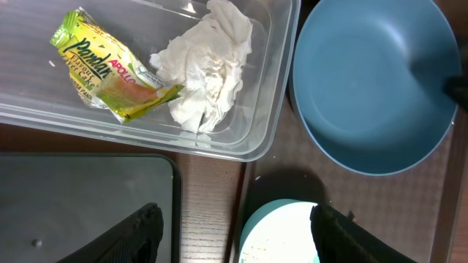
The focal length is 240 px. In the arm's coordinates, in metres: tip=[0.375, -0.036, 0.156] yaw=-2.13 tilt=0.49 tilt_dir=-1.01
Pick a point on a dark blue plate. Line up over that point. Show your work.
Dark blue plate: pixel (376, 62)
Going straight down, the gripper lands at: (200, 160)
Error right in the picture ≈ 0.215 m
Error up in the picture ≈ 0.119 m
Picture right, in the arm's axes = (cos(yaw), sin(yaw)) = (cos(-2.13), sin(-2.13)) = (-0.531, -0.848)
Picture up, in the arm's axes = (-sin(yaw), cos(yaw)) = (0.848, -0.531)
Move = error right · picture right + error up · picture up = 0.215 · (-0.531, -0.848) + 0.119 · (0.848, -0.531) = (-0.013, -0.246) m
Goal = tip + move = (0.375, -0.036) + (-0.013, -0.246) = (0.362, -0.282) m
Distance to move = √((-0.013)² + (-0.246)²) = 0.246 m
Lined up before the move (within 0.02 m)? 0.246 ≥ 0.02, so no
